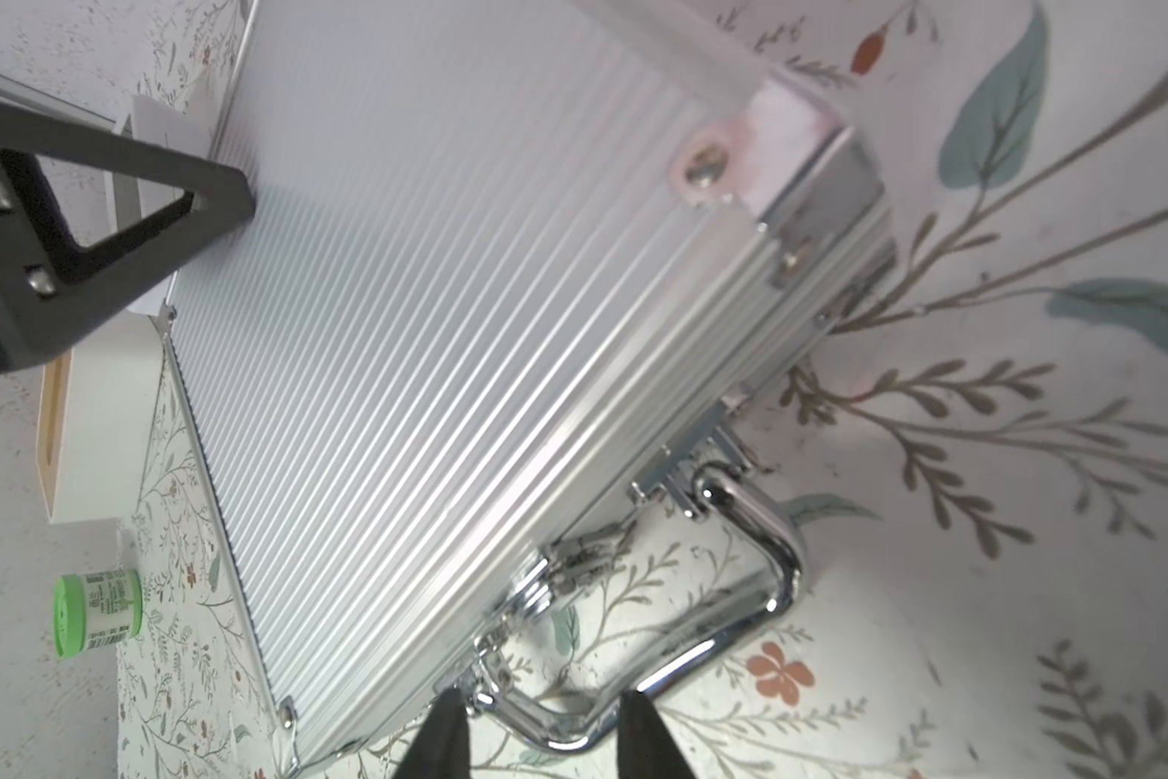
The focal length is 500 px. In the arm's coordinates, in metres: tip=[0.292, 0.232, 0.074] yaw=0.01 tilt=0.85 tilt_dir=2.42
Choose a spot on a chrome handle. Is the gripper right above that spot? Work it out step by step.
Chrome handle: at (741, 610)
Spot straight below the gripper: (684, 643)
Offset right in the image: about 0.015 m
Offset up in the image: about 0.011 m
Image right, in the arm's axes = (cos(yaw), sin(yaw)) = (cos(0.01), sin(0.01)) = (1.000, 0.010)
Image up, in the arm's axes = (-sin(yaw), cos(yaw)) = (-0.010, 1.000)
Move = offset right * image right + offset up * image up = 0.015 * (1.000, 0.010) + 0.011 * (-0.010, 1.000) = (0.015, 0.011) m
Goal = tip + move = (0.292, 0.232) + (0.015, 0.011) = (0.307, 0.243) m
Distance to move = sqrt(0.015^2 + 0.011^2) = 0.019 m
Lined up (within 0.02 m)? 0.019 < 0.02, so yes
